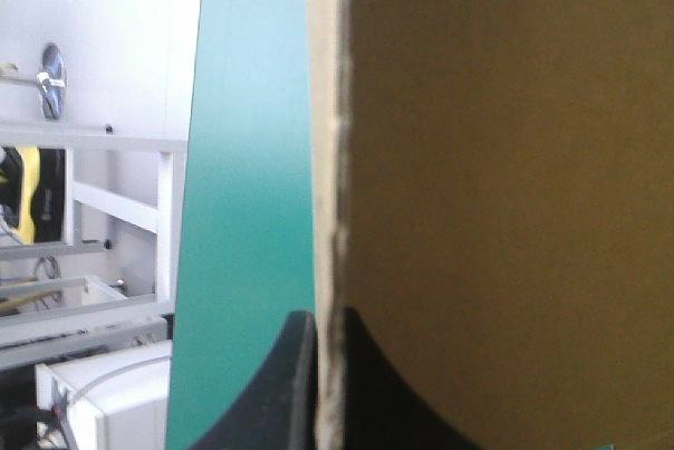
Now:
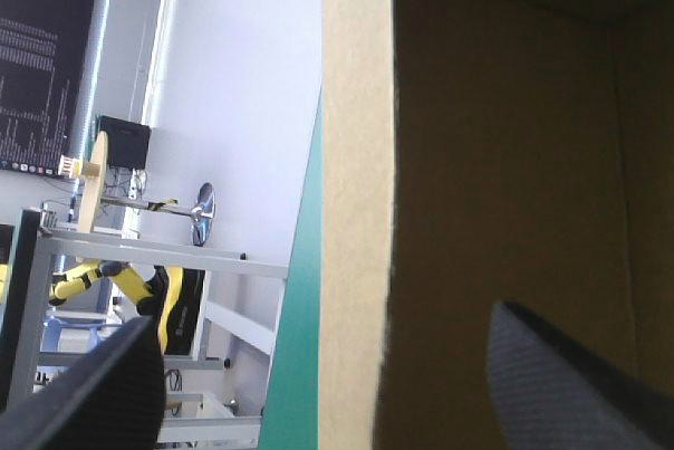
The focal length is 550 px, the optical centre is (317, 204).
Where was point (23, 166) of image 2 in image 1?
out of view
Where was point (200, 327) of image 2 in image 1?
[69, 210]
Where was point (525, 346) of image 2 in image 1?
on the gripper
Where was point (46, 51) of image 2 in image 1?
out of view
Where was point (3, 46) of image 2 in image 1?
out of view
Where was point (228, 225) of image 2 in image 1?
[84, 93]
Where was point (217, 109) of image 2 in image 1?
out of view
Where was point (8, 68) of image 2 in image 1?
out of view
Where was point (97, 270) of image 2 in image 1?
out of view
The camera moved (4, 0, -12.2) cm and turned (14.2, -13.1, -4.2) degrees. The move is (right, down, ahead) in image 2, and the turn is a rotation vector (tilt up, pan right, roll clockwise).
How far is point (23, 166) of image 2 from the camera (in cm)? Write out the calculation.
In image 1: out of view, so can't triangulate
Depth by eye: about 565.9 cm
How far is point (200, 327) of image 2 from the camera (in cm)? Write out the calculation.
In image 1: (69, 210)
Lens distortion: small
With the camera's turn undone = (69, 210) rotated by (-14.2, 13.1, 4.2) degrees = (199, 331)
Shift in y = 331 - 327 = 4 px, too small to triangulate
Depth by eye: about 353.5 cm
